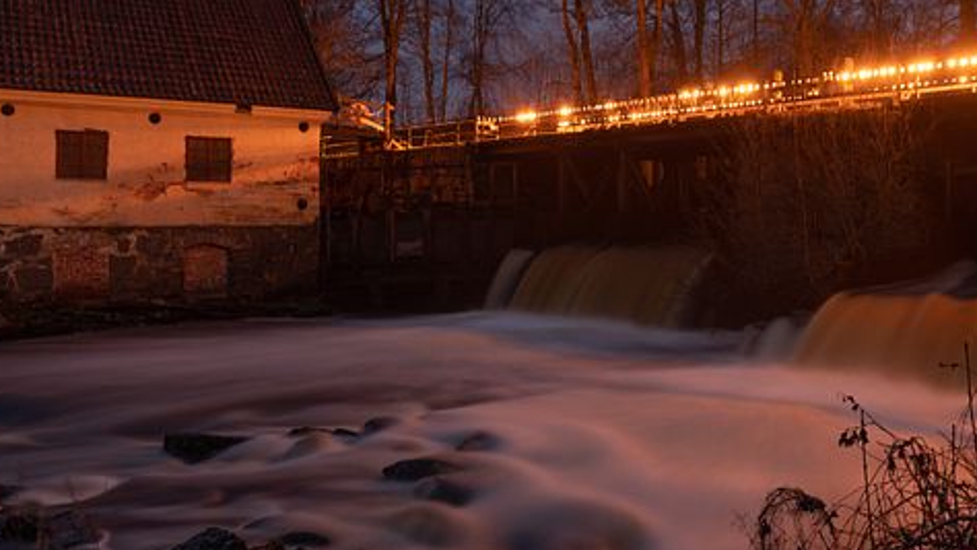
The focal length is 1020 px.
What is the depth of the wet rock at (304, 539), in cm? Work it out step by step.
Endpoints: (282, 536), (330, 540)
Physical span ~ 36.4 cm
Apparent span = sqrt((330 - 282)**2 + (540 - 536)**2) = 48 px
Depth = focal length * physical span / apparent span = 1020 * 36.4 / 48 = 773.5 cm
